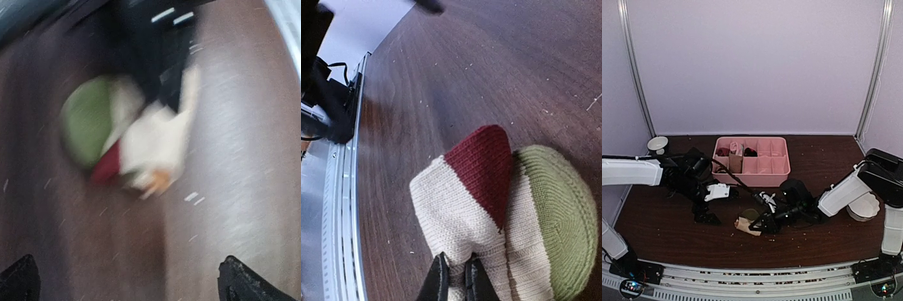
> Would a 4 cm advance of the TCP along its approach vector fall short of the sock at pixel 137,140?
Yes
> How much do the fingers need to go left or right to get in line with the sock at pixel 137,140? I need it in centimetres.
Right by 0.5 cm
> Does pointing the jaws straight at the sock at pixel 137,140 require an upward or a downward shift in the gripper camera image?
Up
